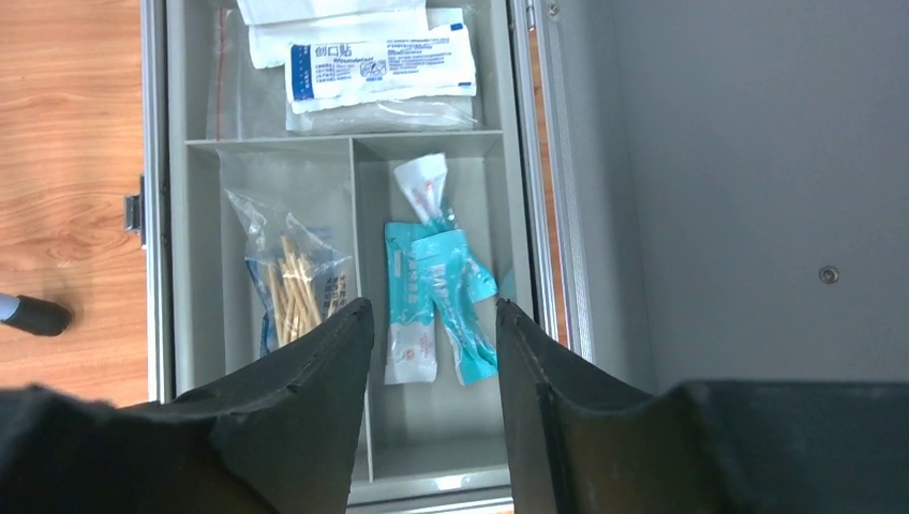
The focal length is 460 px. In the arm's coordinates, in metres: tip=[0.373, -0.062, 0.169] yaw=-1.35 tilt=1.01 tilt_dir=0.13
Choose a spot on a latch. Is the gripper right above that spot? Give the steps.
Latch: at (134, 206)
Where the gripper would land: (419, 311)
Error right in the picture ≈ -0.114 m
Error up in the picture ≈ 0.042 m
Picture right, in the arm's axes = (cos(yaw), sin(yaw)) = (cos(-1.35), sin(-1.35)) = (0.219, -0.976)
Picture up, in the arm's axes = (-sin(yaw), cos(yaw)) = (0.976, 0.219)
Move = error right × picture right + error up × picture up = -0.114 × (0.219, -0.976) + 0.042 × (0.976, 0.219) = (0.016, 0.120) m
Target = tip + move = (0.373, -0.062) + (0.016, 0.120) = (0.389, 0.058) m
Length of the move = √(0.016² + 0.120²) = 0.121 m
Lined up (within 0.02 m)? 0.121 ≥ 0.02, so no
